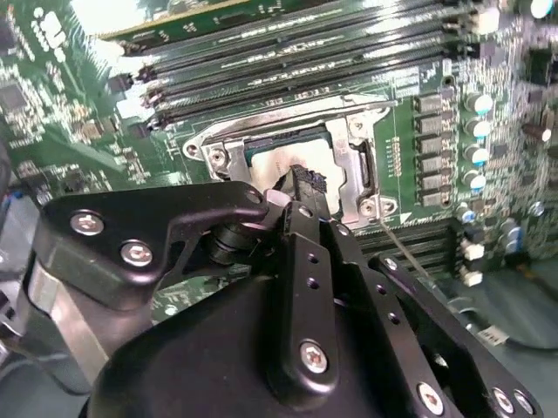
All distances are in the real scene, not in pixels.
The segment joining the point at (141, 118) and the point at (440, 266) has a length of 7.2 inches.
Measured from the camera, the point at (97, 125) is 6.5 inches away.
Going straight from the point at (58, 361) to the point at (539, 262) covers 12.6 inches.
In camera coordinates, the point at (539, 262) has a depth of 8.3 inches.
